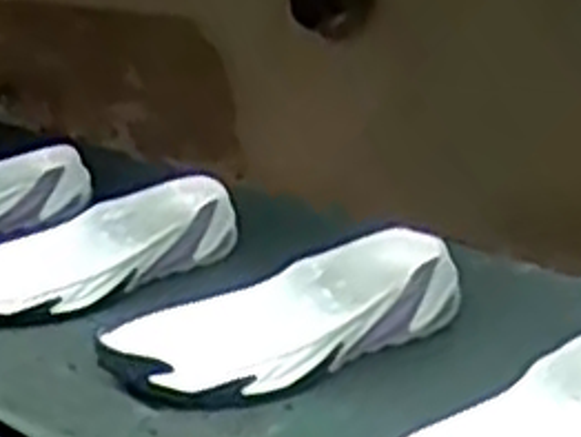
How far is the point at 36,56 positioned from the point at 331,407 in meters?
0.362

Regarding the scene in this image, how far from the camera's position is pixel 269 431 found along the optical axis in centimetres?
54.7

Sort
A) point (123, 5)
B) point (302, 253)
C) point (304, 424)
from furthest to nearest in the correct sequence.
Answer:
1. point (302, 253)
2. point (304, 424)
3. point (123, 5)

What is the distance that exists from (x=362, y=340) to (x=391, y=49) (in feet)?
1.432

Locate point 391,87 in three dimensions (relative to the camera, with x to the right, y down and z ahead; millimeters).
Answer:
(14, -19, 184)

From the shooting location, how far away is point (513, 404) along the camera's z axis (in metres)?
0.522

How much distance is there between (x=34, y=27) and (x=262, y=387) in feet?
1.177

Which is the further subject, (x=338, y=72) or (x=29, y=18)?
(x=29, y=18)

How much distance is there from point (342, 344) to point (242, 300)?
0.168 ft

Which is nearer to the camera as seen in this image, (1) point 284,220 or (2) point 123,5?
(2) point 123,5

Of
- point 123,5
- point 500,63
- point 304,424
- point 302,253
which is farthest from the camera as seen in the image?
point 302,253

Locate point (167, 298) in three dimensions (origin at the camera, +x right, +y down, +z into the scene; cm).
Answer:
(-5.8, 3.7, 59.3)

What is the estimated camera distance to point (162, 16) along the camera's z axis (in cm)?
20.4

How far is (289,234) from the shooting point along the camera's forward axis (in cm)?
62.4

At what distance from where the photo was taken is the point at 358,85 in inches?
7.35

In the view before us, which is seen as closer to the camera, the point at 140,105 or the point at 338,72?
the point at 338,72

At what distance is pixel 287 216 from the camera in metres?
0.622

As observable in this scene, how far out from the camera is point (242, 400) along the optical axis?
55.7cm

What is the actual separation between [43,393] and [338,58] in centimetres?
40.4

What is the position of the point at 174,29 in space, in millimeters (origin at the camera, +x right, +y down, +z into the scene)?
(-19, -30, 205)

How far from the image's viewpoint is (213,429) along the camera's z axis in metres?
0.539

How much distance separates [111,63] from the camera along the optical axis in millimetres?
221

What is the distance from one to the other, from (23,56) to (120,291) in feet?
1.357
